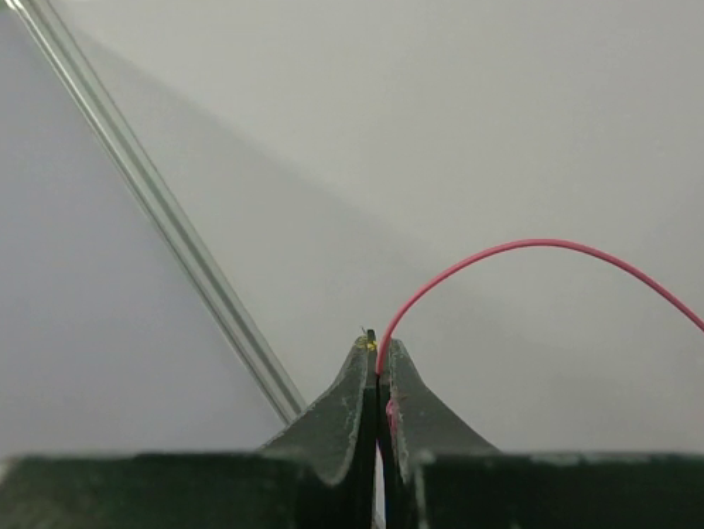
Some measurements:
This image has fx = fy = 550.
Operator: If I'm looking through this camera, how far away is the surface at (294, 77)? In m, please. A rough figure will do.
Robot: 0.43 m or so.
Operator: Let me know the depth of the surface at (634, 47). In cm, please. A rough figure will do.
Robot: Roughly 26 cm.
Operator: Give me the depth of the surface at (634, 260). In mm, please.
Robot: Roughly 307 mm.
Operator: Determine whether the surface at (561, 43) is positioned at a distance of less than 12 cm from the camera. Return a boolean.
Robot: false
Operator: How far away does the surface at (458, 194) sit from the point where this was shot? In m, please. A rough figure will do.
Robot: Roughly 0.38 m.
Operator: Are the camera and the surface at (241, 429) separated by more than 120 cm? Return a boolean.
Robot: false
